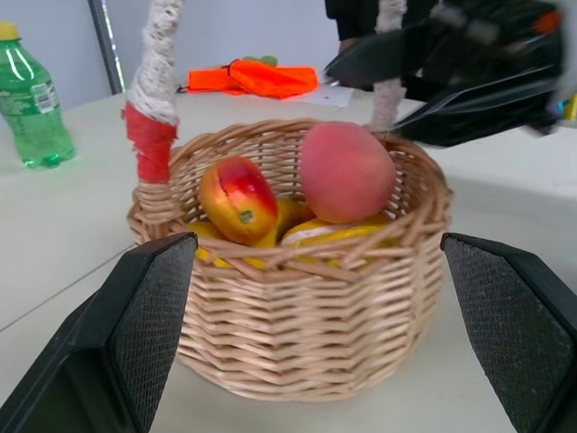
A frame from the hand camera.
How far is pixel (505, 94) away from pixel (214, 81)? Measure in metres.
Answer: 0.699 m
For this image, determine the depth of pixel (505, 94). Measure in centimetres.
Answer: 14.4 cm
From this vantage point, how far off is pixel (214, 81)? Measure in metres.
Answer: 0.758 m
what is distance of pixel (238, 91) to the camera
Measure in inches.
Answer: 29.7 in
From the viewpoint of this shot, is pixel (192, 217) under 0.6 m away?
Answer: Yep
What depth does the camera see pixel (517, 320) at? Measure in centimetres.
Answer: 7.0 cm
